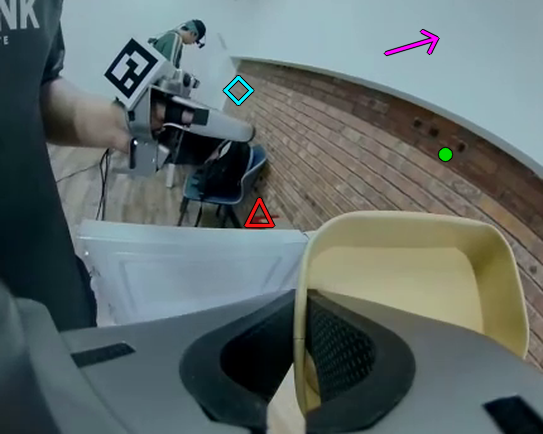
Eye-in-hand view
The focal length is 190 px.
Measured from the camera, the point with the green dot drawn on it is 0.48 meters away.
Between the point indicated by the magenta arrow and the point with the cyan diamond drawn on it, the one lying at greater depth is the point with the cyan diamond drawn on it.
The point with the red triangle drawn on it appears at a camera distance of 1.50 meters.
